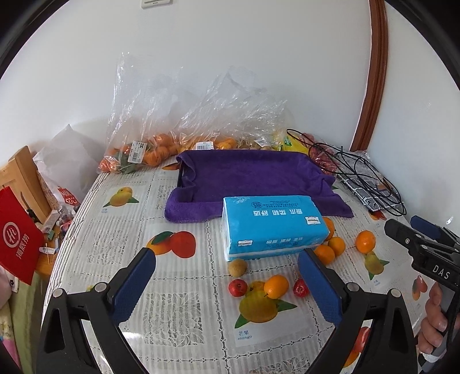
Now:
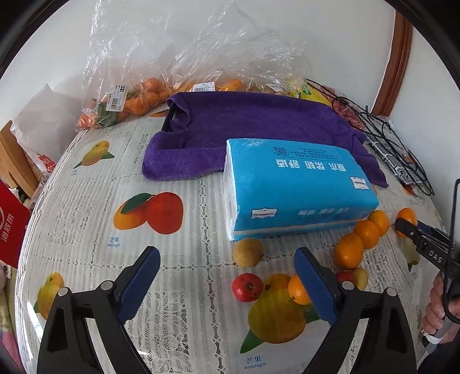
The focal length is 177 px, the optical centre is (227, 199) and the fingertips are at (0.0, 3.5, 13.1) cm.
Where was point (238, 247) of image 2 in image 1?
[231, 264]
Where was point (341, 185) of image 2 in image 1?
[297, 223]
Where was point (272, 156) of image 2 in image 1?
[251, 208]
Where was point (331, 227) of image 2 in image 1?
[296, 251]
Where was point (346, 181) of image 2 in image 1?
[301, 220]
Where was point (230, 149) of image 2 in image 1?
[225, 205]
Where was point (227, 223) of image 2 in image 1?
[225, 250]
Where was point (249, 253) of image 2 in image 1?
[238, 267]
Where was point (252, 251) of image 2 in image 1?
[240, 266]
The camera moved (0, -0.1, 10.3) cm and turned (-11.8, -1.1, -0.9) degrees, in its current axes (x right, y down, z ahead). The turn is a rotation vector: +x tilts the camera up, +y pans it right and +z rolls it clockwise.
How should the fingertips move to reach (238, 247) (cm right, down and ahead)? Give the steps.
Match in image 1: (231, 264)
Lens distortion: too large to triangulate
Estimated depth ≈ 14.2 cm
Right of the camera = (x − centre x) × depth ÷ focal length = (238 − 227) × 14.2 ÷ 177 = 0.9 cm
Down from the camera = (y − centre y) × depth ÷ focal length = (247 − 199) × 14.2 ÷ 177 = 3.9 cm
From the fingertips = (right, down, depth) − fingertips = (0.9, 3.9, 14.2) − (0.0, 3.5, 13.1) = (0.9, 0.4, 1.1) cm
Is that point where the fingertips would close? maybe
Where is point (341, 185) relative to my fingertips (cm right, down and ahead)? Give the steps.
Match in image 1: (297, 223)
Lens distortion: too large to triangulate
Estimated depth ≈ 13.6 cm
Right of the camera ≈ 10.2 cm
Down from the camera ≈ -1.3 cm
From the fingertips = (right, down, depth) − fingertips = (10.2, -1.3, 13.6) − (0.0, 3.5, 13.1) = (10.2, -4.8, 0.5) cm
Is that point where the fingertips would close? no
